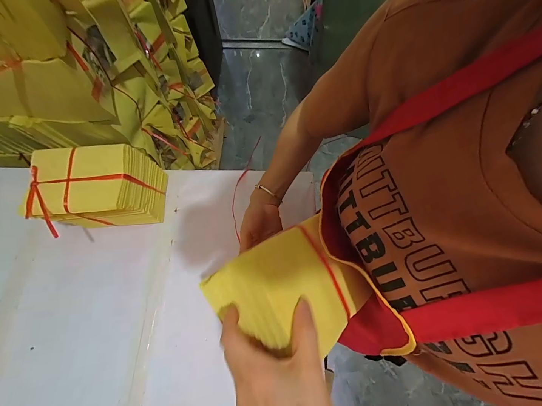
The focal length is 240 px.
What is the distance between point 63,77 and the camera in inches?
18.61

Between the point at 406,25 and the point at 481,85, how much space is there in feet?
0.22

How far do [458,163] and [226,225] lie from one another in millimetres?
403

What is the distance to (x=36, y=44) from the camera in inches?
16.09

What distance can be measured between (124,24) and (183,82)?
0.48 m

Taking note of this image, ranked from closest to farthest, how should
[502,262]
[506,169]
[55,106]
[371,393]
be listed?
[506,169], [502,262], [55,106], [371,393]

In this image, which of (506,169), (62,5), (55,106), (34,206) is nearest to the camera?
(506,169)

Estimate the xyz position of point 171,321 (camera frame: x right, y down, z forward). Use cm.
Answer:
(-18.3, 21.8, 43.8)

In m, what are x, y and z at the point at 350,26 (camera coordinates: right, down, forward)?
(0.394, -0.872, 1.181)

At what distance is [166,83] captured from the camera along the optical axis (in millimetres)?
935

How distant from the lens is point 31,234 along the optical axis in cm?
49.2

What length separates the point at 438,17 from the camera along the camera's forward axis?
6.10 inches

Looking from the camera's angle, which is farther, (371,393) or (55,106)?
(371,393)

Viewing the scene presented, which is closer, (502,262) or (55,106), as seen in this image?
(502,262)

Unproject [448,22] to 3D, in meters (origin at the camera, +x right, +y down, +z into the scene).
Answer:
(0.112, -0.115, 0.151)

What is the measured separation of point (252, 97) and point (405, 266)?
1884 millimetres

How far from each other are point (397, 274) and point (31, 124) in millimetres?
832

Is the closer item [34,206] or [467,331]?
[467,331]

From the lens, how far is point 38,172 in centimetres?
39.8

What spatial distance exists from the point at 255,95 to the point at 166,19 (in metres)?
1.02

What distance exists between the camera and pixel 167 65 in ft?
2.89

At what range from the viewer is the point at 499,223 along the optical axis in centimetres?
14.2

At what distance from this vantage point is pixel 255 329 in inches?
9.69
